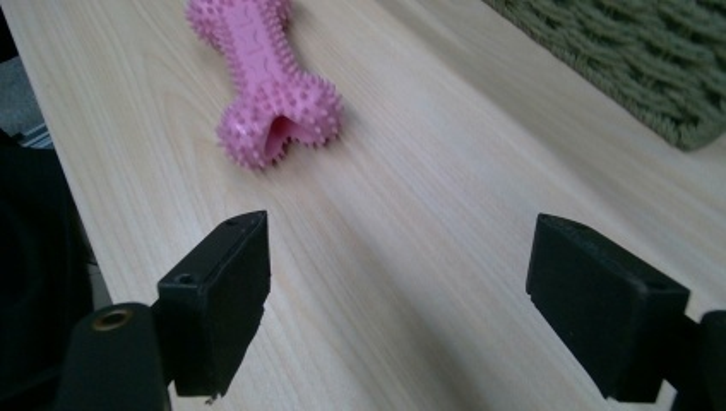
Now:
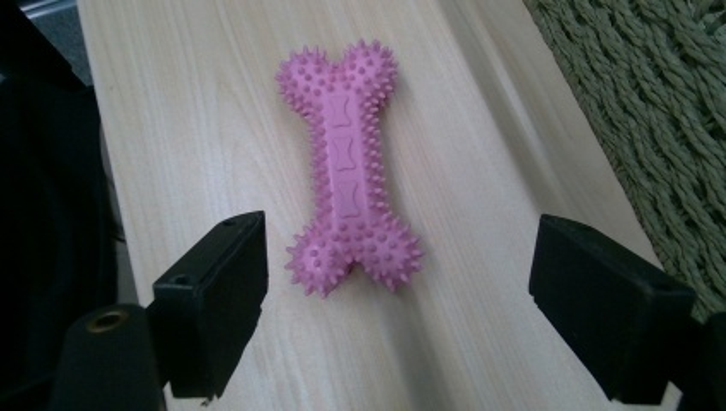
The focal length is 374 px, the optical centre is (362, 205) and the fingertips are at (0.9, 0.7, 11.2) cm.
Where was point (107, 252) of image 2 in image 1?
[76, 269]
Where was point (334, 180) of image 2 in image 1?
[246, 62]
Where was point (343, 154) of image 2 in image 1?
[249, 42]
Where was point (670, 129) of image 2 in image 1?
out of view
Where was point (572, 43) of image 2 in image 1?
out of view
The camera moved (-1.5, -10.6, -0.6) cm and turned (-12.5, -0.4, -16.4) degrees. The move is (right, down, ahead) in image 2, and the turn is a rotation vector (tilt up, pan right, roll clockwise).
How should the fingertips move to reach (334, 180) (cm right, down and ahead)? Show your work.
In image 1: (246, 62)
Lens distortion: small
Corrected for the turn = (246, 62) rotated by (12.5, 0.4, 16.4) degrees = (297, -72)
Shift in y = -72 − 180 = -252 px
Pixels from centre = -72 − 205 = -277 px
Depth = (focal length × move down − pixels from centre × move ahead) / shift = (374 × (-10.6) − (-277) × (-0.6)) / (-252) = (-3964.4 − 166.2) / (-252) = -4130.6 / (-252) = 16.4 cm
Right of the camera = (x − centre x) × depth / focal length = (334 − 362) × 16.4 / 374 = -1.2 cm
Down from the camera = (y − centre y) × depth / focal length = (180 − 205) × 16.4 / 374 = -1.1 cm
Offset = (right, down, depth) − fingertips = (-1.2, -1.1, 16.4) − (0.9, 0.7, 11.2) = (-2.1, -1.8, 5.2) cm
Between the fingers? no
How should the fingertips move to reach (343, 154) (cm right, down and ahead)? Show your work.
In image 1: (249, 42)
Lens distortion: small
Corrected for the turn = (249, 42) rotated by (12.5, 0.4, 16.4) degrees = (306, -96)
Shift in y = -96 − 154 = -250 px
Pixels from centre = -96 − 205 = -301 px
Depth = (focal length × move down − pixels from centre × move ahead) / shift = (374 × (-10.6) − (-301) × (-0.6)) / (-250) = (-3964.4 − 180.6) / (-250) = -4145 / (-250) = 16.6 cm
Right of the camera = (x − centre x) × depth / focal length = (343 − 362) × 16.6 / 374 = -0.8 cm
Down from the camera = (y − centre y) × depth / focal length = (154 − 205) × 16.6 / 374 = -2.3 cm
Offset = (right, down, depth) − fingertips = (-0.8, -2.3, 16.6) − (0.9, 0.7, 11.2) = (-1.7, -3.0, 5.4) cm
Between the fingers? no
